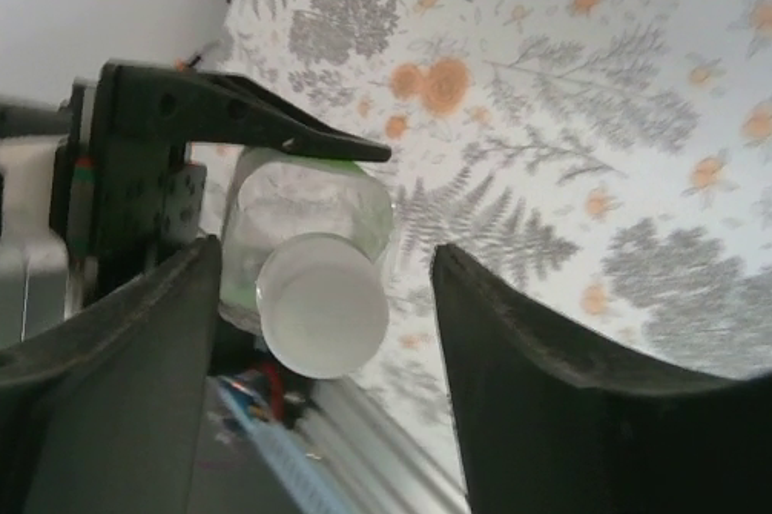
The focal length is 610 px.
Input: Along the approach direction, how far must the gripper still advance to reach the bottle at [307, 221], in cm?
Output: Approximately 2.3 cm
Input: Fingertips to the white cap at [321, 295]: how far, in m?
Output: Approximately 0.011 m
